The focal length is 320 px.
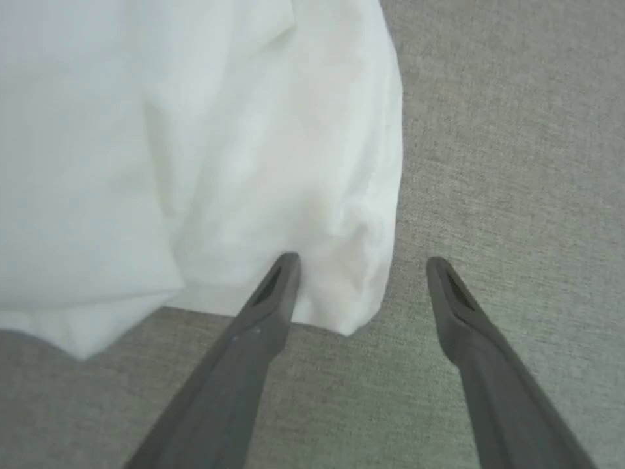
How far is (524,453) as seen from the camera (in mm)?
48

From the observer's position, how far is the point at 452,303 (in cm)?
7.9

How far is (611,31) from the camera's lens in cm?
12.8

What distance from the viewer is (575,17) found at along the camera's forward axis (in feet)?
0.421

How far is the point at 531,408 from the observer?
2.07 inches

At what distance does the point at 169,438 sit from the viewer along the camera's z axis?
0.056 m

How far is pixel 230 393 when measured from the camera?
0.066m

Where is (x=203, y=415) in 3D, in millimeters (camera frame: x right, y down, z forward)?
(-20, 33, 60)

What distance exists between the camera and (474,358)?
67 millimetres

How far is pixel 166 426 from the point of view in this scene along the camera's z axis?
0.191 feet
